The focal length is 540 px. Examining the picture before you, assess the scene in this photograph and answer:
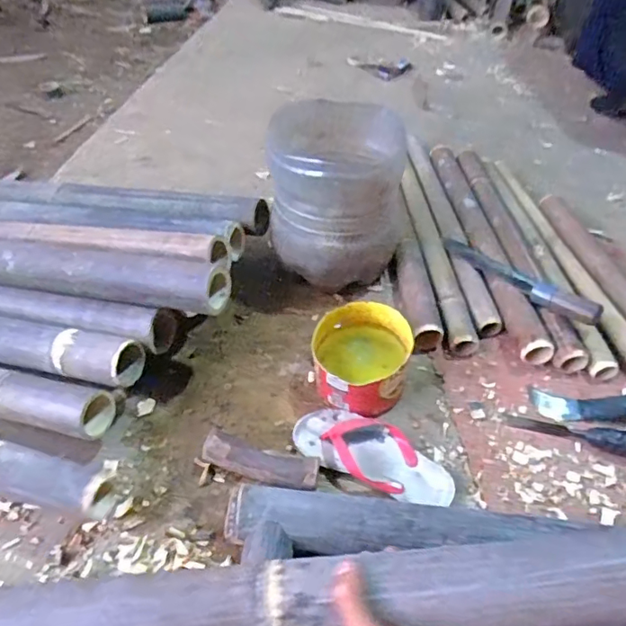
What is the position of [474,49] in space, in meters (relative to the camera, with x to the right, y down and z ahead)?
(0.503, -0.823, 1.676)

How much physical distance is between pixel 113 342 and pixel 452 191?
2.403ft

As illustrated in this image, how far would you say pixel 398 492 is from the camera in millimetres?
722

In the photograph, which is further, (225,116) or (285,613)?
(225,116)

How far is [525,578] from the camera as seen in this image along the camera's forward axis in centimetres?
37.8

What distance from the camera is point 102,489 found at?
2.108 ft

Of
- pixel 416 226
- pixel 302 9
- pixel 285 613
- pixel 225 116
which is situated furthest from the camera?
pixel 302 9

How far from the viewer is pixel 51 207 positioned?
3.439 feet

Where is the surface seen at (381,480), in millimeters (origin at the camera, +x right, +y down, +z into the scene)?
(94, 228, 732)

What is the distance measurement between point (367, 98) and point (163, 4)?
1.512 meters

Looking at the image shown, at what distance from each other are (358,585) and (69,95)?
206.2 centimetres

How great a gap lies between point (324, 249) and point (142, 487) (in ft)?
1.500

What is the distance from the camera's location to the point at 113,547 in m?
0.678

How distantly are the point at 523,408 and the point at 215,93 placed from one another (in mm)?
1229

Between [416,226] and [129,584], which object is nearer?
[129,584]

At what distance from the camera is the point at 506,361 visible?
2.827 ft

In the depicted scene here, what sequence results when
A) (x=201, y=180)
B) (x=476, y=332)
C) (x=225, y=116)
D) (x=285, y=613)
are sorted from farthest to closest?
1. (x=225, y=116)
2. (x=201, y=180)
3. (x=476, y=332)
4. (x=285, y=613)

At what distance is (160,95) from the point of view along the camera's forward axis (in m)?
1.512

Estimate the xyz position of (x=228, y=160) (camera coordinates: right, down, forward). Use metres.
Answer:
(-0.210, -0.381, 1.345)

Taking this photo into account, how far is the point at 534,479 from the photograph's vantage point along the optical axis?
0.735m

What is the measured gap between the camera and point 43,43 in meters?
2.173

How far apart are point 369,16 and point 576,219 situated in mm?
1144
